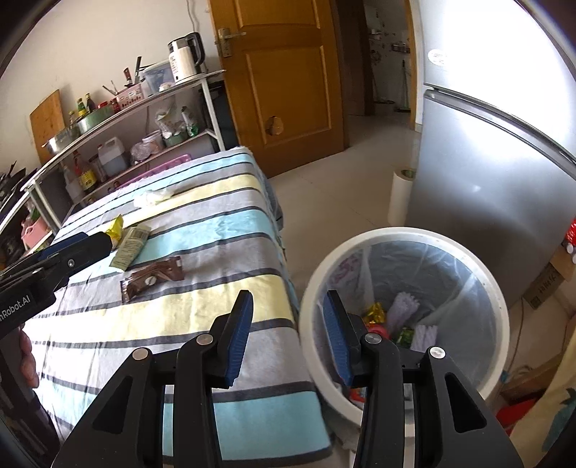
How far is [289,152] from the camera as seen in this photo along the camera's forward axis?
1319 mm

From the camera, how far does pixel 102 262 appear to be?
241mm

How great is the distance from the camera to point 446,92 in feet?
1.084

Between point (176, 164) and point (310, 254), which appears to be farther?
point (176, 164)

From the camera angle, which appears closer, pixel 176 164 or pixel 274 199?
pixel 274 199

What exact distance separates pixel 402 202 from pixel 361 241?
2.244ft

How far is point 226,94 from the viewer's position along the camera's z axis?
0.938 m

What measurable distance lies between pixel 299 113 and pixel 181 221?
122.3cm

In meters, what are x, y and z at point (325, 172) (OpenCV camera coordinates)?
(0.242, -0.432, 1.323)

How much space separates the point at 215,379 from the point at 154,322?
0.468 feet

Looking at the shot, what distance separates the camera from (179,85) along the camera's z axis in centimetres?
71.4

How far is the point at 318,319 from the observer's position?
211 millimetres

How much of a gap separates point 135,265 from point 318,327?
0.225m

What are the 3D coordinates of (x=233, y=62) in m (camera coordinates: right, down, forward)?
(-0.272, -0.916, 0.832)

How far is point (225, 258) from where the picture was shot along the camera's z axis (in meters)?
0.212

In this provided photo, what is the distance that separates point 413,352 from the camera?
0.232 ft

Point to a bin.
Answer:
(499,300)

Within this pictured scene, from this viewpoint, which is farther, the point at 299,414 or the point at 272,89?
the point at 272,89
